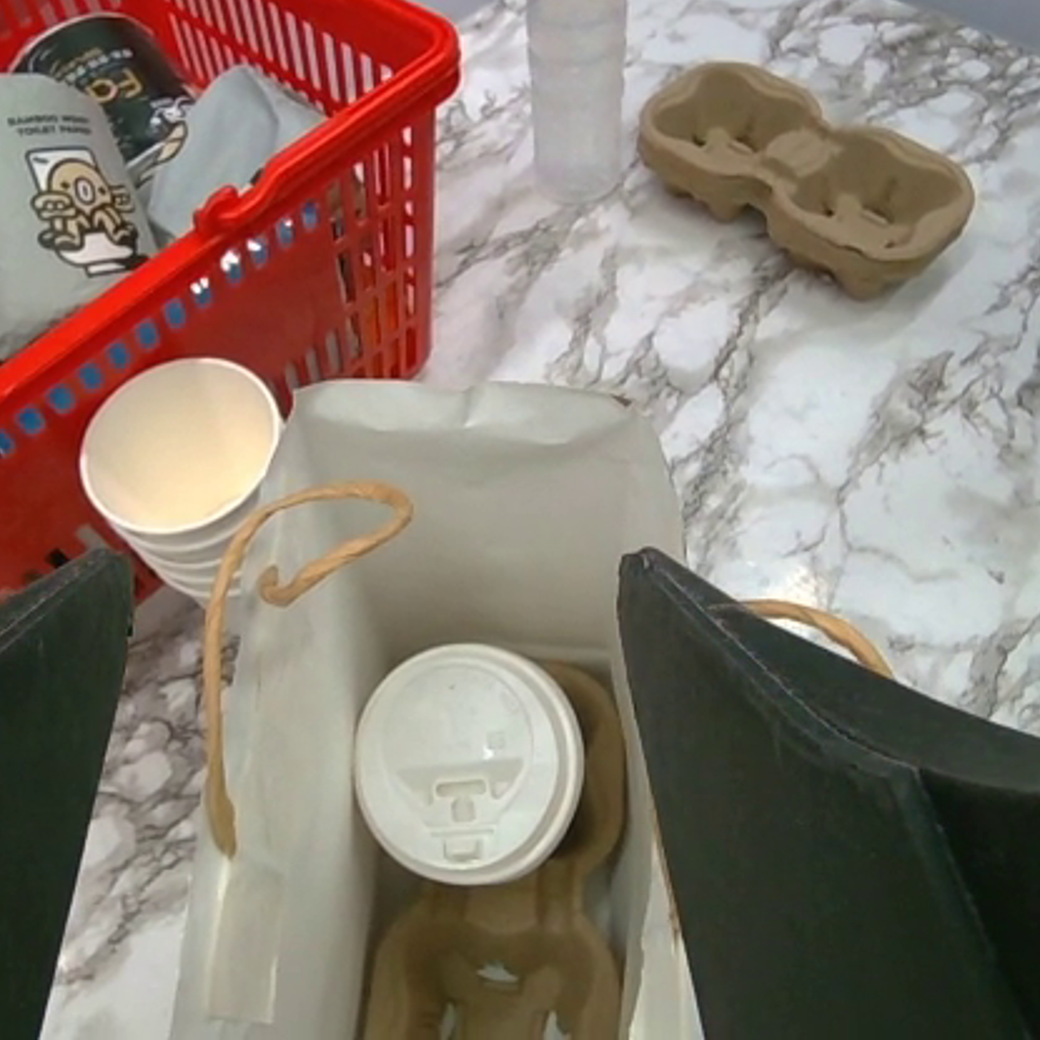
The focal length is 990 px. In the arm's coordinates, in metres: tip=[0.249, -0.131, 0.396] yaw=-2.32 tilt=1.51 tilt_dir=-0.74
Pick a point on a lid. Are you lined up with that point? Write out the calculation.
Lid: at (469, 740)
Where the gripper would land if lowered vertically: (510, 960)
Error right in the picture ~ -0.006 m
Error up in the picture ~ 0.059 m
Picture right, in the arm's axes = (cos(yaw), sin(yaw)) = (cos(-2.32), sin(-2.32)) = (-0.681, -0.732)
Picture up, in the arm's axes = (-sin(yaw), cos(yaw)) = (0.732, -0.681)
Move = error right * picture right + error up * picture up = -0.006 * (-0.681, -0.732) + 0.059 * (0.732, -0.681) = (0.047, -0.036) m
New position = tip + move = (0.249, -0.131) + (0.047, -0.036) = (0.296, -0.167) m
Distance to move = sqrt(0.047**2 + (-0.036)**2) = 0.059 m
Lined up (within 0.02 m)? 0.059 >= 0.02, so no
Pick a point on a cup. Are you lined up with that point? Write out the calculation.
Cup: at (174, 457)
Where the gripper would land if lowered vertically: (510, 960)
Error right in the picture ~ -0.129 m
Error up in the picture ~ 0.181 m
Picture right, in the arm's axes = (cos(yaw), sin(yaw)) = (cos(-2.32), sin(-2.32)) = (-0.681, -0.732)
Picture up, in the arm's axes = (-sin(yaw), cos(yaw)) = (0.732, -0.681)
Move = error right * picture right + error up * picture up = -0.129 * (-0.681, -0.732) + 0.181 * (0.732, -0.681) = (0.220, -0.029) m
New position = tip + move = (0.249, -0.131) + (0.220, -0.029) = (0.469, -0.160) m
Distance to move = sqrt(0.220**2 + (-0.029)**2) = 0.222 m
Lined up (within 0.02 m)? 0.222 >= 0.02, so no
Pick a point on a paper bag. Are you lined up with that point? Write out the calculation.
Paper bag: at (525, 487)
Where the gripper would land if lowered vertically: (510, 960)
Error right in the picture ~ 0.023 m
Error up in the picture ~ 0.113 m
Picture right, in the arm's axes = (cos(yaw), sin(yaw)) = (cos(-2.32), sin(-2.32)) = (-0.681, -0.732)
Picture up, in the arm's axes = (-sin(yaw), cos(yaw)) = (0.732, -0.681)
Move = error right * picture right + error up * picture up = 0.023 * (-0.681, -0.732) + 0.113 * (0.732, -0.681) = (0.067, -0.094) m
New position = tip + move = (0.249, -0.131) + (0.067, -0.094) = (0.316, -0.225) m
Distance to move = sqrt(0.067**2 + (-0.094)**2) = 0.115 m
Lined up (within 0.02 m)? 0.115 >= 0.02, so no
